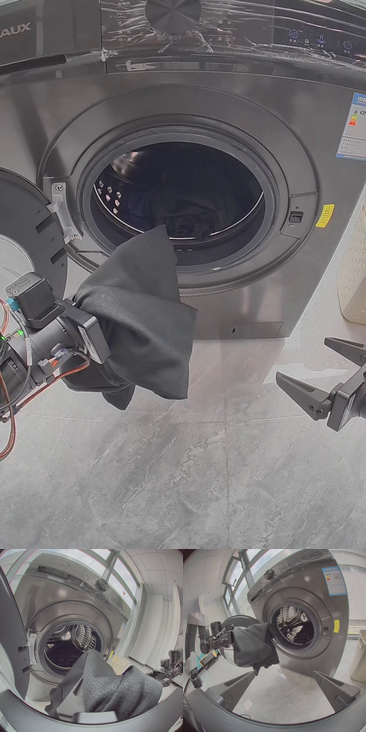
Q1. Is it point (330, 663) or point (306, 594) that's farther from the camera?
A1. point (330, 663)

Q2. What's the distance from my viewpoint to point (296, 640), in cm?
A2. 47.4

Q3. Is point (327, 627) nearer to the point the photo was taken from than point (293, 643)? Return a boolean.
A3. True

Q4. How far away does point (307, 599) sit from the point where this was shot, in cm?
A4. 20.4

